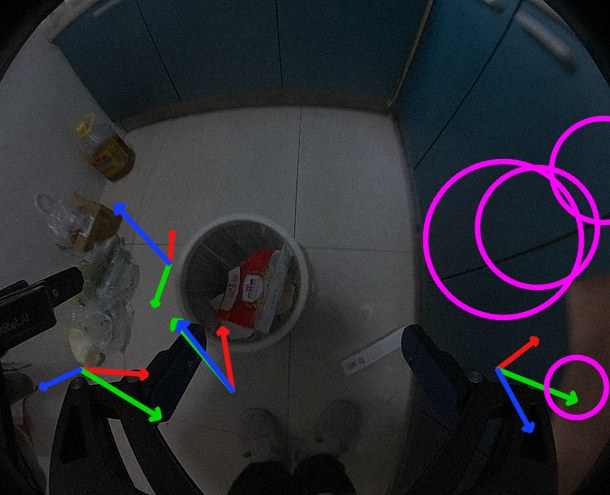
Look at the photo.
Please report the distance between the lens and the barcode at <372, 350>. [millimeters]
600 mm

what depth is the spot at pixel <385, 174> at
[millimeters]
732 mm

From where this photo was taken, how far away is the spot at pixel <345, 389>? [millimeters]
585 mm

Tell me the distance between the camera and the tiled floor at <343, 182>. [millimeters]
722 mm

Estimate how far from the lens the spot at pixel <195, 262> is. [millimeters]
426 mm

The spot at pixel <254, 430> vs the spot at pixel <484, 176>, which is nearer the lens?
The spot at pixel <484, 176>

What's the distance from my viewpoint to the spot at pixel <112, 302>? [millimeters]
562 mm

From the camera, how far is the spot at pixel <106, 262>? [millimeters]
579 mm

